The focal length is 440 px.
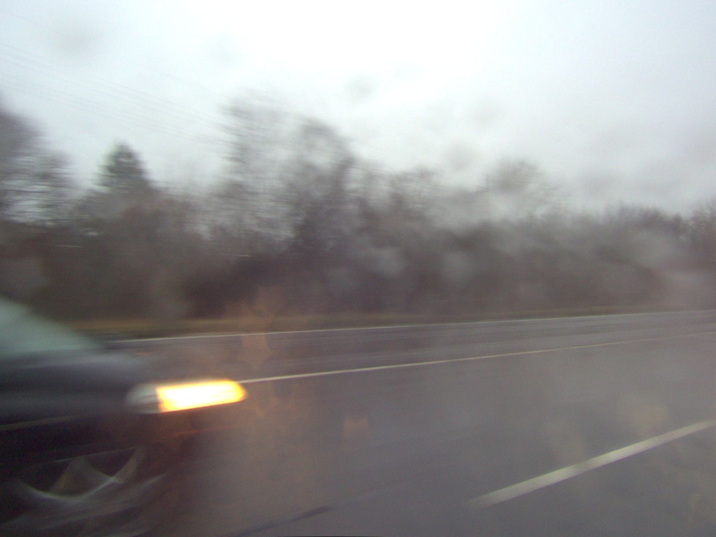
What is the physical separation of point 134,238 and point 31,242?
3003 millimetres

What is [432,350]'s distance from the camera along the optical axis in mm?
8441

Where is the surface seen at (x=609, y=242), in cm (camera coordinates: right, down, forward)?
(2066, -204, 3756)

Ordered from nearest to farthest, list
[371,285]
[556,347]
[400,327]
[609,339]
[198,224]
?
[556,347]
[609,339]
[400,327]
[198,224]
[371,285]

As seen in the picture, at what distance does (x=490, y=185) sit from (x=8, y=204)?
3056 centimetres

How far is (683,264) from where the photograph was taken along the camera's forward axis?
1435 inches

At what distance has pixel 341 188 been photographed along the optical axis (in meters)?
18.5

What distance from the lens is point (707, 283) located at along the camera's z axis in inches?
1512

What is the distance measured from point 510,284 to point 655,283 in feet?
44.3

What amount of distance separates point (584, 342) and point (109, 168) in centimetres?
3404

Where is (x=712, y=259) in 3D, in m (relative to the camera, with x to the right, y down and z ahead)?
(20.68, -0.50, 27.01)

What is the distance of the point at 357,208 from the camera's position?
21.2m

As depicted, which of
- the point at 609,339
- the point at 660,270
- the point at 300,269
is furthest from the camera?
the point at 660,270

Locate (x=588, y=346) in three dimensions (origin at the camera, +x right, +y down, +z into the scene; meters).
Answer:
(4.91, 1.60, 9.71)

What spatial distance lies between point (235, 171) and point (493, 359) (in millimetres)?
19662

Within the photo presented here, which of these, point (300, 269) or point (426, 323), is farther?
point (300, 269)

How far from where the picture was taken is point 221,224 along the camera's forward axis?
17712 mm

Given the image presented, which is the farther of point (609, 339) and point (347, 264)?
point (347, 264)

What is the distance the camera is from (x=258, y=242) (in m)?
20.4

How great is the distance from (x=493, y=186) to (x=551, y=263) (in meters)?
9.84

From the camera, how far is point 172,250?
1636 cm

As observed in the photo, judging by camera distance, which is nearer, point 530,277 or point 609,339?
point 609,339

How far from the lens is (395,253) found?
20.9 metres
